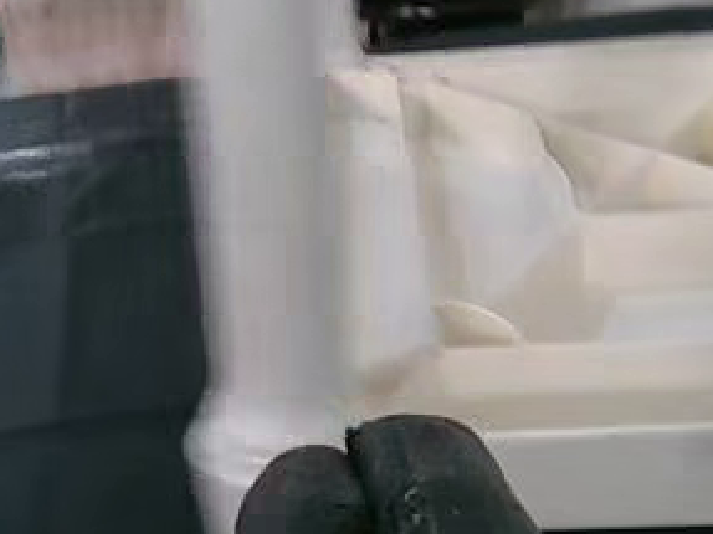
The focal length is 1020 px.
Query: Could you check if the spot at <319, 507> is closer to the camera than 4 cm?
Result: no
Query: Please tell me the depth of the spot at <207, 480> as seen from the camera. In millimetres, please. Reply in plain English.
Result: The z-distance from the camera to the spot at <207, 480> is 246 mm.
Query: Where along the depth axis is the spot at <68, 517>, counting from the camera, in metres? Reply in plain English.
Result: The camera sees the spot at <68, 517> at a depth of 0.302 m.
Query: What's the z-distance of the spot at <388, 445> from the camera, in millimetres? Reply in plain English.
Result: The camera sees the spot at <388, 445> at a depth of 86 mm.
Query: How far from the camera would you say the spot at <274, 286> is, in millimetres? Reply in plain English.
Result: From the lens, the spot at <274, 286> is about 224 mm away.
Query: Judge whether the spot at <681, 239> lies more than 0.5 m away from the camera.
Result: no
